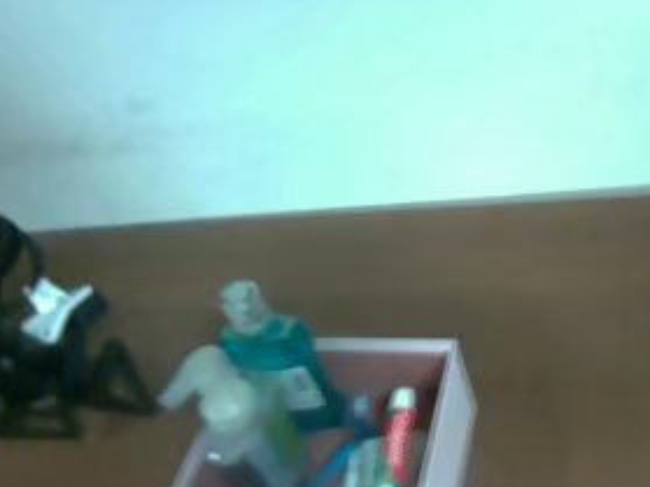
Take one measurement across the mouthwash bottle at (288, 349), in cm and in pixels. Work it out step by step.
Real span ≈ 5.8 cm
Opposite edges: (260, 378), (309, 328)
Apparent span = √((309 - 260)² + (378 - 328)²) = 70 px
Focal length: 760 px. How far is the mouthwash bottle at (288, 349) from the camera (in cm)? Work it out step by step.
Distance from the camera = focal length · real span / apparent span = 760 · 5.8 / 70 = 63.0 cm
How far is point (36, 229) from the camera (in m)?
1.040
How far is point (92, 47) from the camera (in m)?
0.815
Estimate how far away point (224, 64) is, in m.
0.800
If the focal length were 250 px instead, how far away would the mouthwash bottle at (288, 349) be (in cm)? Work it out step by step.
Distance from the camera = focal length · real span / apparent span = 250 · 5.8 / 70 = 20.7 cm
